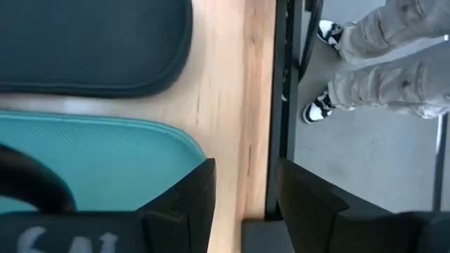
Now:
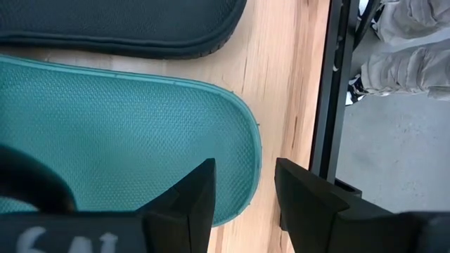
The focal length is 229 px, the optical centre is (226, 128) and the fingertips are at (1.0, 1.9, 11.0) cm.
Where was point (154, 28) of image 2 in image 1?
[101, 74]
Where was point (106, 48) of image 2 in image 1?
[55, 92]
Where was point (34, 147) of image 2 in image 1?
out of view
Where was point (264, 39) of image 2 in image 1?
[214, 75]
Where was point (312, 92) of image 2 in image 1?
[263, 122]
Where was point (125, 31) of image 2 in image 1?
[73, 77]
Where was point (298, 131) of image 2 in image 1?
[253, 160]
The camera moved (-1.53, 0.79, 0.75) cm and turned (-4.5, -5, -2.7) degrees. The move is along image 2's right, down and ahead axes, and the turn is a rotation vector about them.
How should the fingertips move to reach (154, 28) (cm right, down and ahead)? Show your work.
Same point in image 1: (101, 74)
Lens distortion: small
Corrected for the turn = (101, 74) rotated by (4.5, 5, 2.7) degrees = (126, 52)
Shift in x = 126 - 154 = -28 px
Pixels from centre = 126 - 226 = -100 px
Depth = (focal length * move right - pixels from centre * move ahead) / shift = (229 * (-1.53) - (-100) * 0.75) / (-28) = (-350.37 - (-75)) / (-28) = -275.37 / (-28) = 9.8 cm
Right of the camera = (x - centre x) * depth / focal length = (154 - 226) * 9.8 / 229 = -3.1 cm
Down from the camera = (y - centre y) * depth / focal length = (28 - 128) * 9.8 / 229 = -4.3 cm
From the fingertips = (right, down, depth) - fingertips = (-3.1, -4.3, 9.8) - (1.0, 1.9, 11.0) = (-4.1, -6.2, -1.2) cm
Is that point where the fingertips would close? no
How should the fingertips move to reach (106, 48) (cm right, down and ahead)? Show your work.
Same point in image 1: (55, 92)
Lens distortion: small
Corrected for the turn = (55, 92) rotated by (4.5, 5, 2.7) degrees = (84, 69)
Shift in x = 84 - 106 = -22 px
Pixels from centre = 84 - 226 = -142 px
Depth = (focal length * move right - pixels from centre * move ahead) / shift = (229 * (-1.53) - (-142) * 0.75) / (-22) = (-350.37 - (-106.5)) / (-22) = -243.87 / (-22) = 11.1 cm
Right of the camera = (x - centre x) * depth / focal length = (106 - 226) * 11.1 / 229 = -5.8 cm
Down from the camera = (y - centre y) * depth / focal length = (48 - 128) * 11.1 / 229 = -3.9 cm
From the fingertips = (right, down, depth) - fingertips = (-5.8, -3.9, 11.1) - (1.0, 1.9, 11.0) = (-6.8, -5.8, 0.1) cm
Is that point where the fingertips would close? no
